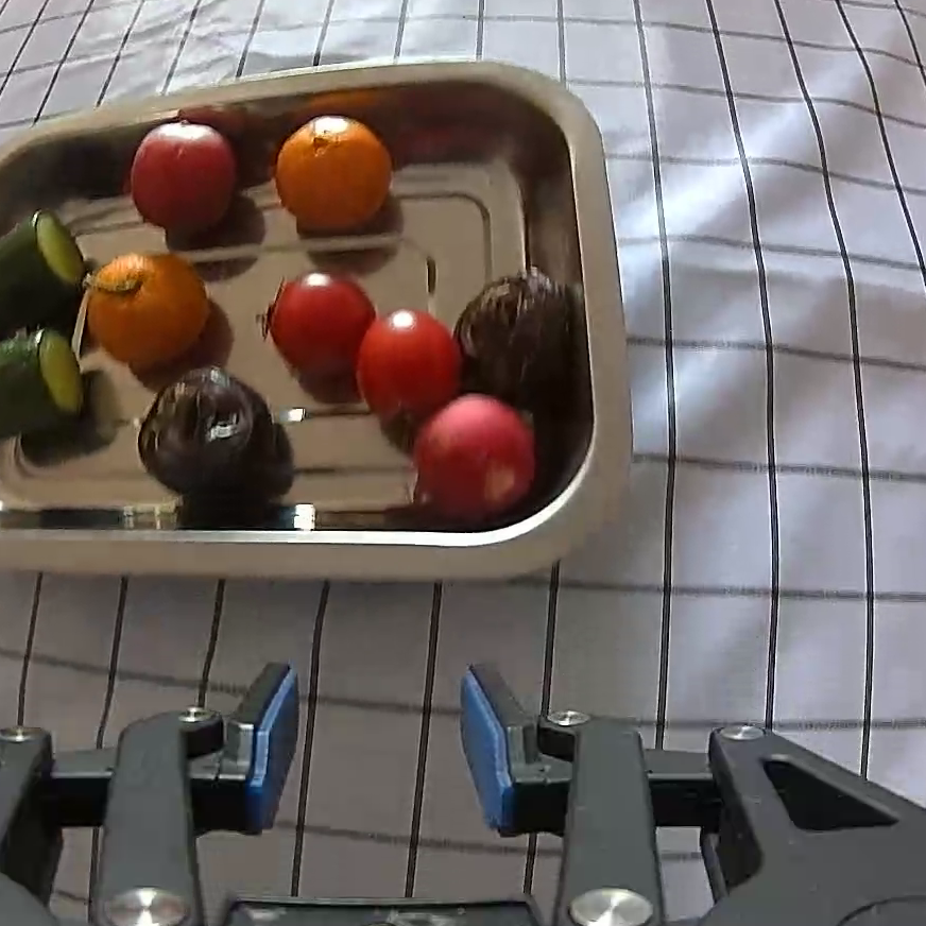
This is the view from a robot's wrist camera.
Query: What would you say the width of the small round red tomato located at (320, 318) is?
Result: 3.2 centimetres
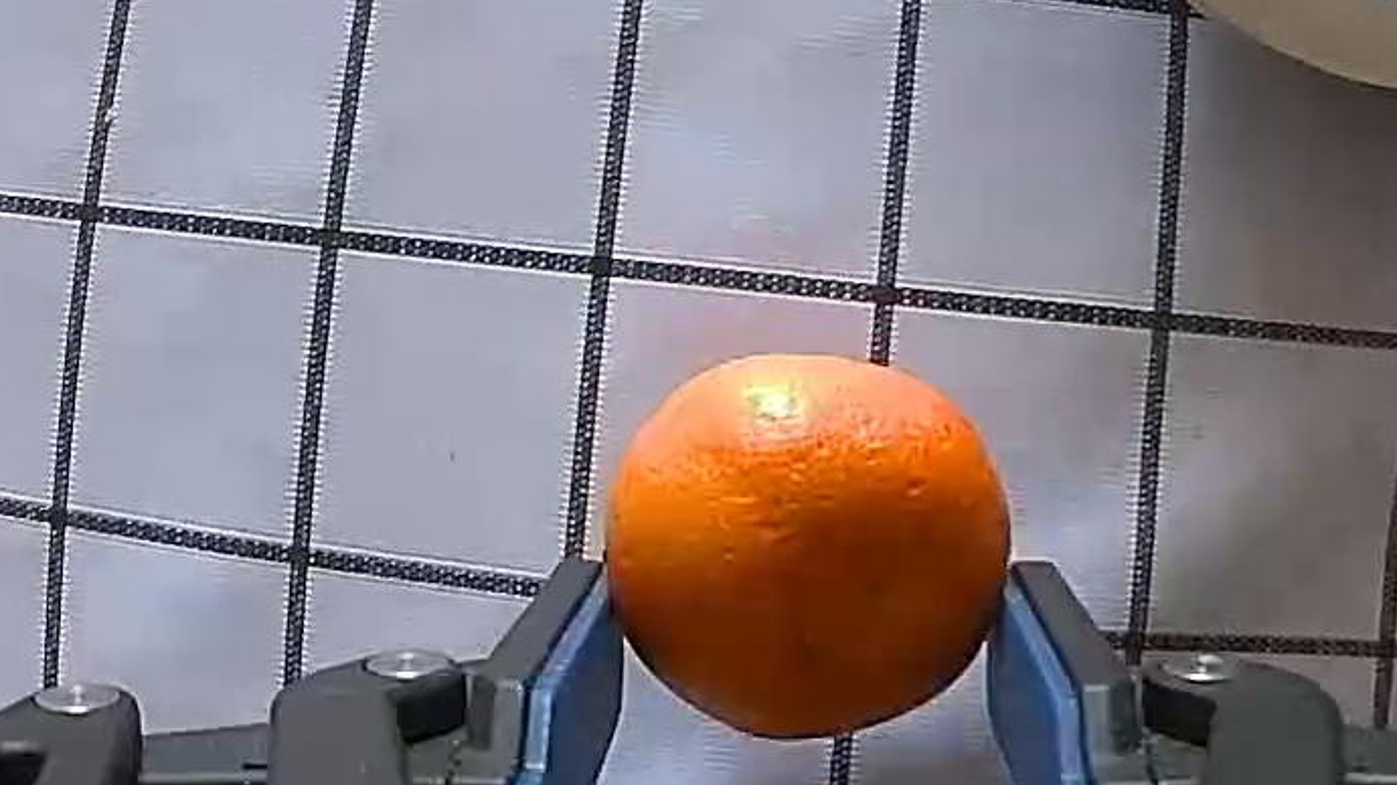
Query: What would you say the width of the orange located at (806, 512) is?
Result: 3.9 centimetres
